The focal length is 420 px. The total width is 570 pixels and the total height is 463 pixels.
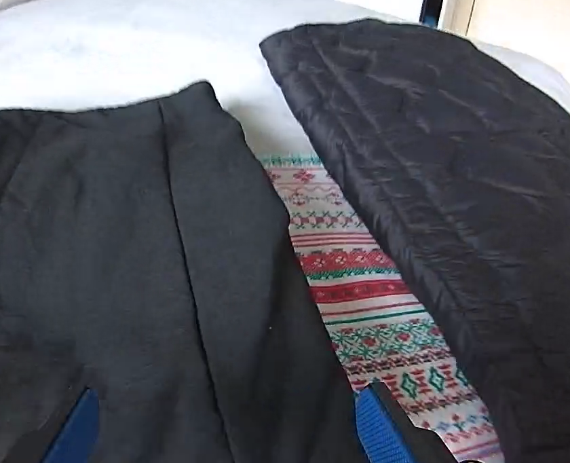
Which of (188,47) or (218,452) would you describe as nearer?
(218,452)

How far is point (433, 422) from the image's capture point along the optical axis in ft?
0.632

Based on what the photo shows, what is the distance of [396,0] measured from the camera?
5.127 ft

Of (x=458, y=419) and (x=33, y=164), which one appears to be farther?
(x=33, y=164)

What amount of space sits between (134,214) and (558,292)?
0.810 ft

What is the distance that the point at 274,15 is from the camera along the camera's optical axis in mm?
785

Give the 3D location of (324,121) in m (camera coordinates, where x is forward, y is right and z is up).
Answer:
(0.375, 0.037, 0.101)

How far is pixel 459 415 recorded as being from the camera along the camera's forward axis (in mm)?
196

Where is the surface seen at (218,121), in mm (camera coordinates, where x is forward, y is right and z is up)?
(302, -48, 83)

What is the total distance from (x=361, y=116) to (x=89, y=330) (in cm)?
28.4

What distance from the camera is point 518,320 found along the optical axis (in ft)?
0.645

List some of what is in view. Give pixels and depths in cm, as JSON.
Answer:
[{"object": "folded black quilted jacket", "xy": [498, 237], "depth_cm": 23.9}]

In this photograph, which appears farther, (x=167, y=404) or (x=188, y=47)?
(x=188, y=47)

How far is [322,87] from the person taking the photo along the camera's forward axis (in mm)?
408

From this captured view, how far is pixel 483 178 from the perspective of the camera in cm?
28.1

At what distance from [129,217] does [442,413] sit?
201 millimetres

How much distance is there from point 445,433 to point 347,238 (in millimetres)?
150

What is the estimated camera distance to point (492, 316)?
203mm
